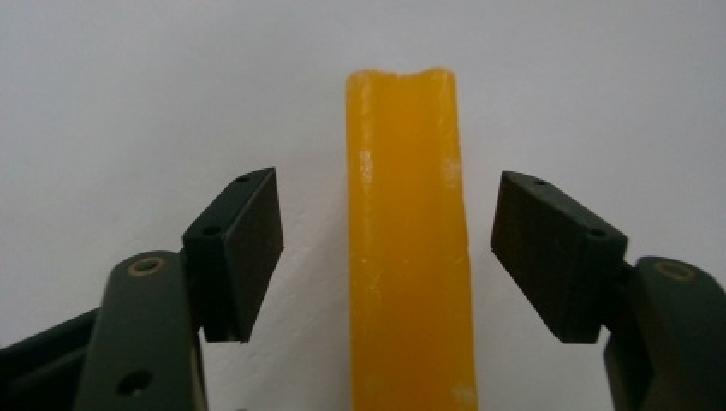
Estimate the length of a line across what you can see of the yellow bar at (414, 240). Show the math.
True span ~ 2.9 cm
Edge pixels: (350, 243), (466, 238)
Span in pixels = sqrt((466 - 350)**2 + (243 - 238)**2) = 116 px
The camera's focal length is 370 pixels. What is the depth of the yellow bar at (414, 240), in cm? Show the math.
Distance = focal length * true span / span in pixels = 370 * 2.9 / 116 = 9.2 cm
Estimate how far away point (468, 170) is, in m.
0.16
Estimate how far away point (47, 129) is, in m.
0.17
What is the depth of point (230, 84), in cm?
16.9
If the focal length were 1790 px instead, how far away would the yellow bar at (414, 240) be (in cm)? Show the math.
Distance = focal length * true span / span in pixels = 1790 * 2.9 / 116 = 44.8 cm
